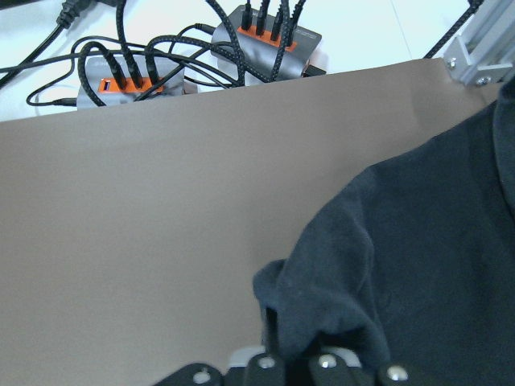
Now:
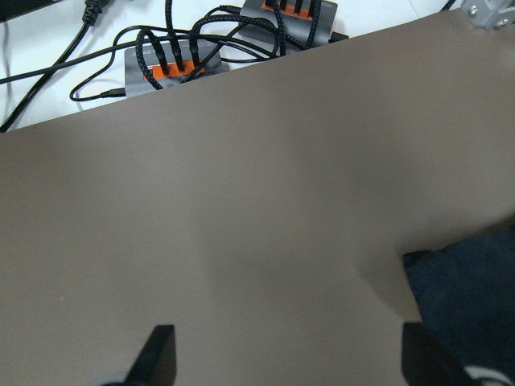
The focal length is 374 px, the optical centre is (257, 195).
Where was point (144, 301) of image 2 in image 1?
[81, 234]
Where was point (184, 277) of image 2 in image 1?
[131, 219]
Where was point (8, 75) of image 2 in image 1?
out of view
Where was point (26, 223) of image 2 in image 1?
out of view
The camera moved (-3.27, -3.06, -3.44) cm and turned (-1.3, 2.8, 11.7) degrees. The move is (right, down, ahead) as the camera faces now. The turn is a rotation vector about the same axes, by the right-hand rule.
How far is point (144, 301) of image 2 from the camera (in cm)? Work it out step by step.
In image 1: (81, 234)
Lens distortion: small
Without the rotation = (81, 234) rotated by (1.3, -2.8, -11.7) degrees = (70, 264)
Shift in x = 70 - 144 = -74 px
Pixels from centre = 70 - 257 = -187 px
Depth = (focal length * move right - pixels from centre * move ahead) / shift = (374 * (-3.27) - (-187) * (-3.44)) / (-74) = (-1222.98 - 643.28) / (-74) = -1866.26 / (-74) = 25.2 cm
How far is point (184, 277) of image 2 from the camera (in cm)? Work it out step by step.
In image 1: (131, 219)
Lens distortion: small
Without the rotation = (131, 219) rotated by (1.3, -2.8, -11.7) degrees = (117, 238)
Shift in x = 117 - 184 = -67 px
Pixels from centre = 117 - 257 = -140 px
Depth = (focal length * move right - pixels from centre * move ahead) / shift = (374 * (-3.27) - (-140) * (-3.44)) / (-67) = (-1222.98 - 481.6) / (-67) = -1704.58 / (-67) = 25.4 cm
